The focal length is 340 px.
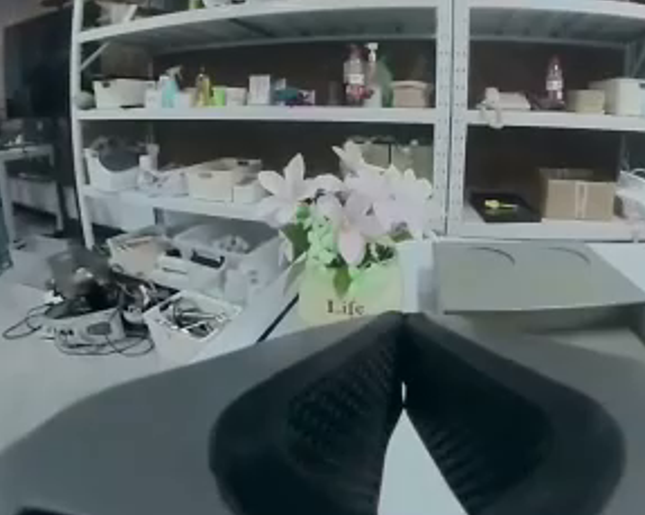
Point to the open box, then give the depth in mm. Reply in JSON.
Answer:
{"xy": [533, 279], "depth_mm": 352}

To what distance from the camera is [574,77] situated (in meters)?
1.265

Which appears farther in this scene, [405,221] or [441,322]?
[405,221]

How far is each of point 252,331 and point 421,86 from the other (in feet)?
3.316

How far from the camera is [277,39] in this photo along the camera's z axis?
1.664 meters

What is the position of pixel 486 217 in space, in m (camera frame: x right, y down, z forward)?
(0.616, -0.131, 1.190)

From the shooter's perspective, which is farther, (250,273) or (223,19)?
(250,273)

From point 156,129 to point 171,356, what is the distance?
5.050 feet

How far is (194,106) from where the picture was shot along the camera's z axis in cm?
139.7

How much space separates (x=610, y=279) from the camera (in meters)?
0.324

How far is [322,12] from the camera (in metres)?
1.062

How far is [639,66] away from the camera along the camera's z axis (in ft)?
3.326

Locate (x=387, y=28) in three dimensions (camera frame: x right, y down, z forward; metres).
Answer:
(0.278, -1.061, 1.318)

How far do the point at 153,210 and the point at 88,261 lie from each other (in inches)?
26.52

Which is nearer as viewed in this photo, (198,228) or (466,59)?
(466,59)

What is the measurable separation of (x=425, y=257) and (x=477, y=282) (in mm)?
175

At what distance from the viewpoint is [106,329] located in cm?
154.0

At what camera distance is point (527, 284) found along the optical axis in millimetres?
346
